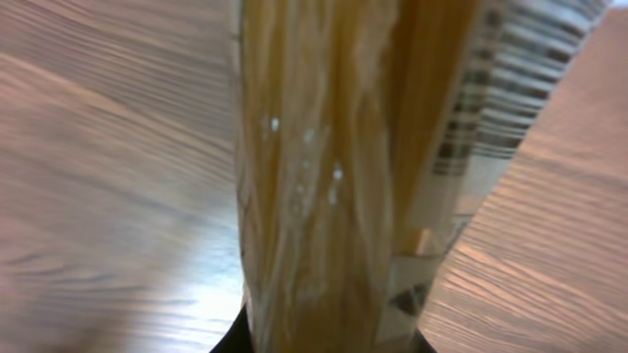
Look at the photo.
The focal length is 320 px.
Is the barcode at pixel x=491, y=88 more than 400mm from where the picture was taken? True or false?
false
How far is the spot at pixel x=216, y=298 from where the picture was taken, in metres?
approx. 0.31m
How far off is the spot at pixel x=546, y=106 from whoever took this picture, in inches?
approx. 10in
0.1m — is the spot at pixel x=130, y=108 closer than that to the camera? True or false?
false
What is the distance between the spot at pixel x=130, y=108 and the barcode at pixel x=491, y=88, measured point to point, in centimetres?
approx. 28cm
